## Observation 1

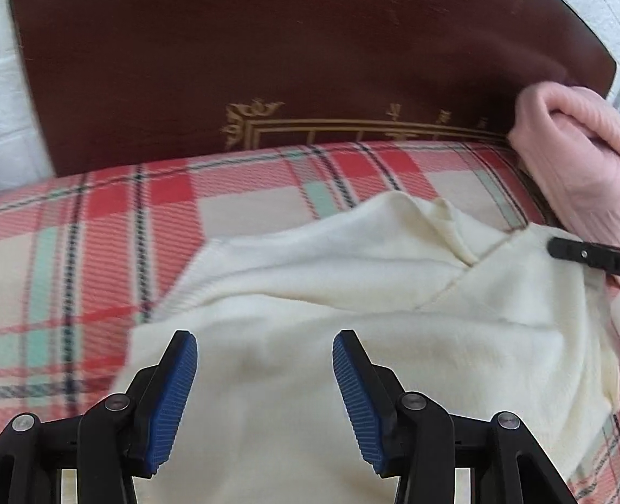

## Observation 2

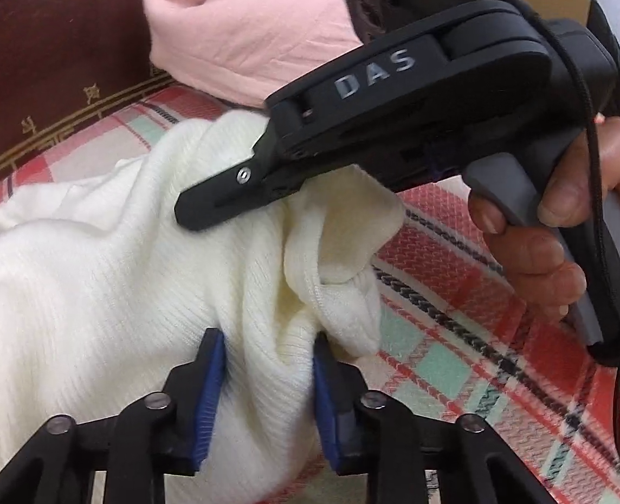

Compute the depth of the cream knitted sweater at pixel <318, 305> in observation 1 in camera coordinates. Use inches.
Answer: Measured from the camera, the cream knitted sweater at pixel <318, 305> in observation 1 is 6.9 in away.
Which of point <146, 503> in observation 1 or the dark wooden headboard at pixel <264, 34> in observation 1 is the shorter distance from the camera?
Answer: Of the dark wooden headboard at pixel <264, 34> in observation 1 and point <146, 503> in observation 1, the one nearer the lens is point <146, 503> in observation 1.
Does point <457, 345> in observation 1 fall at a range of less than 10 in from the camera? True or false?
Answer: true
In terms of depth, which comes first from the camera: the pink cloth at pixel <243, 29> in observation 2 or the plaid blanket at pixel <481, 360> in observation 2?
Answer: Looking at the pink cloth at pixel <243, 29> in observation 2 and the plaid blanket at pixel <481, 360> in observation 2, what sits nearer the lens is the plaid blanket.
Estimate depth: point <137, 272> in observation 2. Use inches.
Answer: As far as I can tell, point <137, 272> in observation 2 is 4.8 in from the camera.
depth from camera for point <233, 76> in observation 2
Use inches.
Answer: Along the camera's viewing axis, point <233, 76> in observation 2 is 9.1 in out.
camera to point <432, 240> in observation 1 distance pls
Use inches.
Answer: The camera sees point <432, 240> in observation 1 at a depth of 9.4 in.
